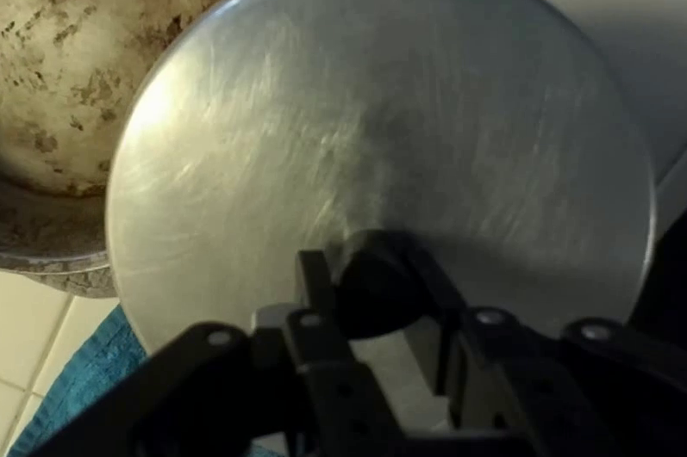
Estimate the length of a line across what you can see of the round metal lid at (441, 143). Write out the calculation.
Actual span ~ 13.0 cm
Opposite edges: (116, 156), (639, 136)
Span in pixels = sqrt((639 - 116)**2 + (156 - 136)**2) = 523 px
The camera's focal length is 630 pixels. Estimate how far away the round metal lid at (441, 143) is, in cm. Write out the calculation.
Depth = focal length * actual span / span in pixels = 630 * 13.0 / 523 = 15.7 cm
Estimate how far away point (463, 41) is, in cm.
15.0
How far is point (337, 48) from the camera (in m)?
0.152
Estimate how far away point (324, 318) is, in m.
0.127
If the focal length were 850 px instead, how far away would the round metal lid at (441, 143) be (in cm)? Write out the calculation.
Depth = focal length * actual span / span in pixels = 850 * 13.0 / 523 = 21.1 cm
